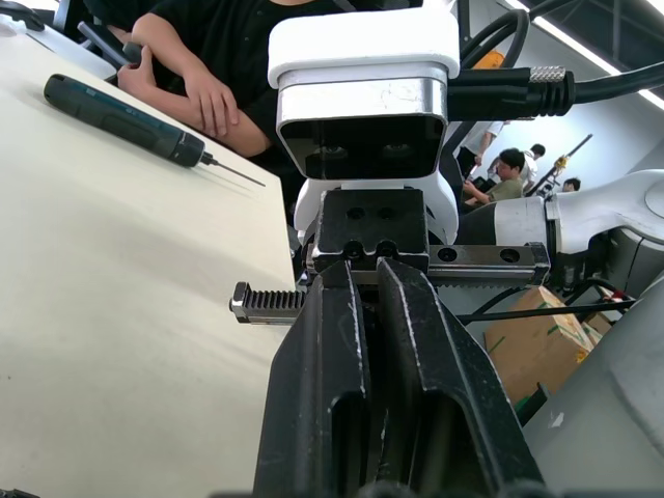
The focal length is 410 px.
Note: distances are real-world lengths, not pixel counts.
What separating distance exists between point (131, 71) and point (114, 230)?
1.910ft

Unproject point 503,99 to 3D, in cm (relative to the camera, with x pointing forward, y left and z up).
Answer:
(10.2, -4.2, 3.7)

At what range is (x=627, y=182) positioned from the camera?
272 mm

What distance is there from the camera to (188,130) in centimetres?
64.1

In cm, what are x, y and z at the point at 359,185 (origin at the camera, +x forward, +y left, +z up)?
(12.6, -0.8, 1.9)

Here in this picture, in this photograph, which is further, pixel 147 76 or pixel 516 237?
pixel 147 76

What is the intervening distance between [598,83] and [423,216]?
0.059 metres

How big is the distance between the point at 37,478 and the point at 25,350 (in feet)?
0.236

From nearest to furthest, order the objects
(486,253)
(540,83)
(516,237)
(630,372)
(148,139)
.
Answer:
(540,83), (486,253), (630,372), (516,237), (148,139)

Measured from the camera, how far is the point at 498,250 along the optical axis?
0.441 feet

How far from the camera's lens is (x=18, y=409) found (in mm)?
203

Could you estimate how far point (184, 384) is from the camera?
27.1 centimetres

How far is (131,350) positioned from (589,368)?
28.9 cm

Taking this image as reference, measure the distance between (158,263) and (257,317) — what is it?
24.4 centimetres

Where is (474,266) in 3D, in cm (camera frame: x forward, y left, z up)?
(13.2, -4.5, -0.6)

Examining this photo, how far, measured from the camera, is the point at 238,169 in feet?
2.030

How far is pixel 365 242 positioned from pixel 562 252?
0.219 meters

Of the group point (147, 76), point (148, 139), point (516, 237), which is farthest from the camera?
point (147, 76)

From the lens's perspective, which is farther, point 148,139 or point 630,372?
point 148,139

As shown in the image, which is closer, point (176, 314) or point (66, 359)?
point (66, 359)

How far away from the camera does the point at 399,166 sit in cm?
11.4

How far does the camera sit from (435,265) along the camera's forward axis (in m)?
0.133

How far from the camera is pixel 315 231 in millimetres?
124
